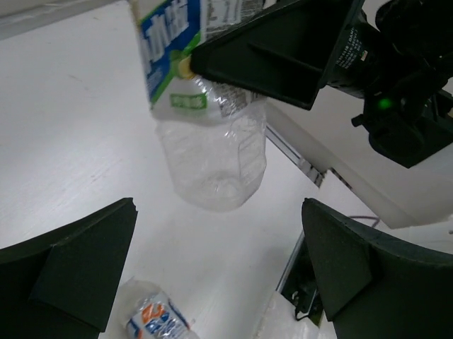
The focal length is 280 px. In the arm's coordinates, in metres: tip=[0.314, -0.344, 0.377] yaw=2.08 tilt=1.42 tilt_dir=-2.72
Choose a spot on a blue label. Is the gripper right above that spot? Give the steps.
Blue label: pixel (170, 28)
Spot straight below the gripper: (115, 283)
Error right in the image ≈ -0.046 m (as if seen from straight overhead; perspective puts the point's pixel right of the landing spot)
Error up in the image ≈ 0.074 m
Image right, in the arm's axes = (cos(yaw), sin(yaw)) = (cos(2.08), sin(2.08)) = (-0.487, 0.873)
Image up, in the arm's axes = (-sin(yaw), cos(yaw)) = (-0.873, -0.487)
Move = error right × image right + error up × image up = -0.046 × (-0.487, 0.873) + 0.074 × (-0.873, -0.487) = (-0.042, -0.076) m
Target = tip + move = (0.314, -0.344) + (-0.042, -0.076) = (0.272, -0.420) m
Length of the move = √((-0.042)² + (-0.076)²) = 0.087 m
Lined up (within 0.02 m)? 0.087 ≥ 0.02, so no
